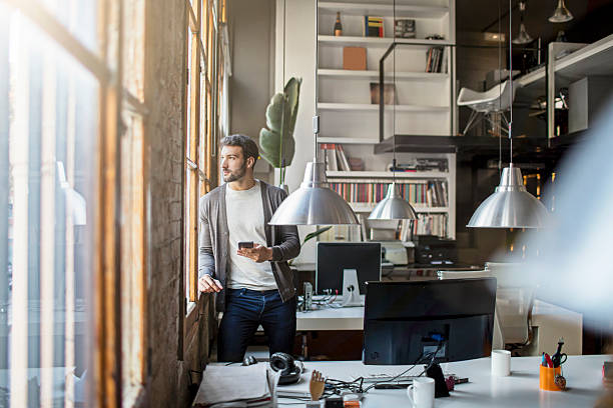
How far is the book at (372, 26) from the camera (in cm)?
586.3
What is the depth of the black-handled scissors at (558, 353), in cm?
210.2
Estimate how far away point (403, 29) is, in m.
5.902
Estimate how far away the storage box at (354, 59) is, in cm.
581.4
